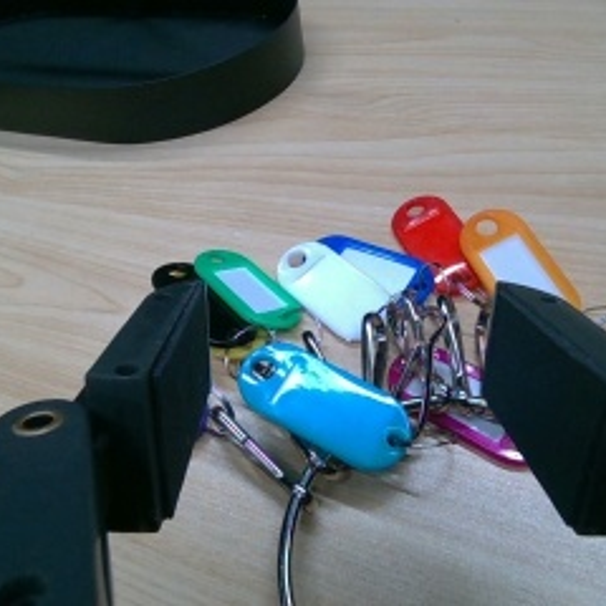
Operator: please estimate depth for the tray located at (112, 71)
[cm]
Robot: 33.0 centimeters
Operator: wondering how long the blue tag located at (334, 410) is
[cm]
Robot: 4.8 centimeters
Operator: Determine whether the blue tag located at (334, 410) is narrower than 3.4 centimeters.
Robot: yes
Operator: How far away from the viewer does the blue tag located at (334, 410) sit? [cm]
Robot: 14.1 centimeters
